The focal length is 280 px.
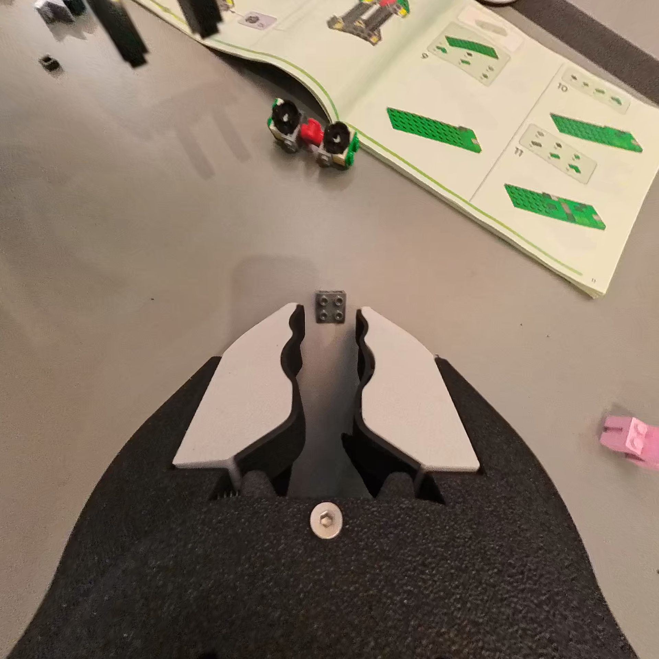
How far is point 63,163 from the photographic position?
0.533 ft

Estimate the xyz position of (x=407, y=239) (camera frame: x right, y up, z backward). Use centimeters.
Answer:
(4.8, 5.5, -17.0)

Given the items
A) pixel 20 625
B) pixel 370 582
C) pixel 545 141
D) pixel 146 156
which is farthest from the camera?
pixel 545 141

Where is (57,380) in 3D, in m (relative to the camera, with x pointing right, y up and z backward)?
(-0.132, -0.025, -0.134)

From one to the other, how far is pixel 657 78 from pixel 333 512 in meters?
0.40

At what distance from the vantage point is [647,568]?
13.6 cm

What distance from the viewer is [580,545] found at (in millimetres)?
50

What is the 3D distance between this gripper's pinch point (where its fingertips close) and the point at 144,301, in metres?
0.10

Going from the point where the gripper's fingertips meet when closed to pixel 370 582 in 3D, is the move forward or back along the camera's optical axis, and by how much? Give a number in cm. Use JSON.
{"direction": "back", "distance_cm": 10.1}

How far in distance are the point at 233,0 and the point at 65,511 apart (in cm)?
33.8

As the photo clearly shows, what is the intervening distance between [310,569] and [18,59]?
1.042 feet

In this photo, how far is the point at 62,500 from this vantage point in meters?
0.12

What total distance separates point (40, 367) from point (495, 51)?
0.36 metres

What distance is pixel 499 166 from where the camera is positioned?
0.614 ft

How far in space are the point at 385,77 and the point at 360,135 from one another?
0.06 meters

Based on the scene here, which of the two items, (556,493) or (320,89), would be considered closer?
(556,493)

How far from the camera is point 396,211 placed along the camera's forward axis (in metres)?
0.17

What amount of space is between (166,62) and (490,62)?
0.23 metres

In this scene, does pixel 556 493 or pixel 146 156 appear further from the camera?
pixel 146 156

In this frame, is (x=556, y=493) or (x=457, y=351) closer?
(x=556, y=493)

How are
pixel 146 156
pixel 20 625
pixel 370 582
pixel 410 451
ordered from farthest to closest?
pixel 146 156
pixel 20 625
pixel 410 451
pixel 370 582

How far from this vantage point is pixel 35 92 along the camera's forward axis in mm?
172

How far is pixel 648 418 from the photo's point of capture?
15.5 centimetres

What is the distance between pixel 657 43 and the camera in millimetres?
235

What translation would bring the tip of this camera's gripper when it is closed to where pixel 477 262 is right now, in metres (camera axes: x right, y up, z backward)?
(0.091, 0.032, -0.027)

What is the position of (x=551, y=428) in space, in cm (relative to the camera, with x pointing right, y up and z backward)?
(12.0, -5.4, -14.9)

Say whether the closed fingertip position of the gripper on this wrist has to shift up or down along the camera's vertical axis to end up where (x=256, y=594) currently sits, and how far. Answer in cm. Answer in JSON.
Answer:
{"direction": "down", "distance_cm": 4.9}
